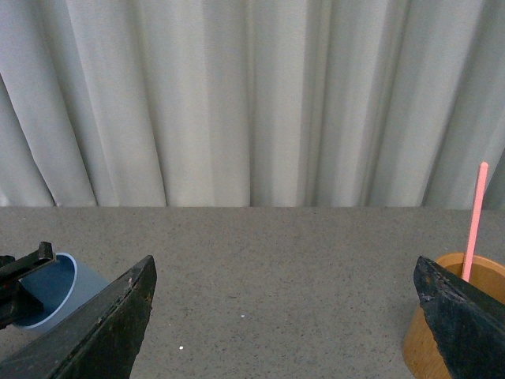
Distance from the jaw tips to the round wooden holder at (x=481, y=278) along the approach axis? ~162 mm
How far up or down in the gripper frame must the TCP shift to be aligned with the round wooden holder? down 170 mm
How should I move, left or right, to get my gripper in line with the pinkish-red chopstick? right
what is distance of the pinkish-red chopstick to the camera ~316 mm
How far do the fingertips need to slide left or right to match up with the round wooden holder? right 231 mm
